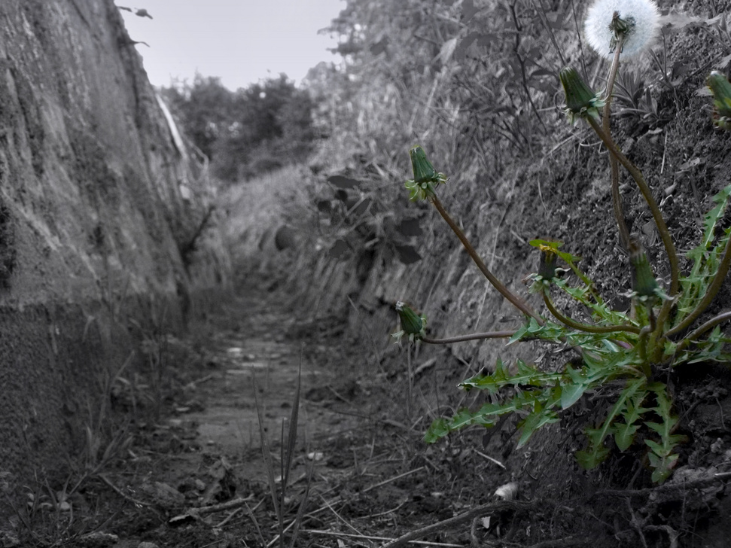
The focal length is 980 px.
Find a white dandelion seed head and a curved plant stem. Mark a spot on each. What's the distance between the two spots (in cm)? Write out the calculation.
White dandelion seed head: pixel (630, 18), depth ≈ 54.9 cm
Curved plant stem: pixel (610, 156), depth ≈ 52.5 cm
Gap in the image plane ≈ 8.4 cm
Depth gap = 54.9 - 52.5 = 2.4 cm
Straight-line distance = √(gap in the image plane² + depth gap²) = √(8.4² + 2.4²) = 8.7 cm
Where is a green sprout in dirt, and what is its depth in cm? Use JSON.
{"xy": [646, 313], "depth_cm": 49.6}
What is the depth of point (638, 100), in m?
0.649
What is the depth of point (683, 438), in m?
0.472
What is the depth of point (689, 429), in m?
0.488
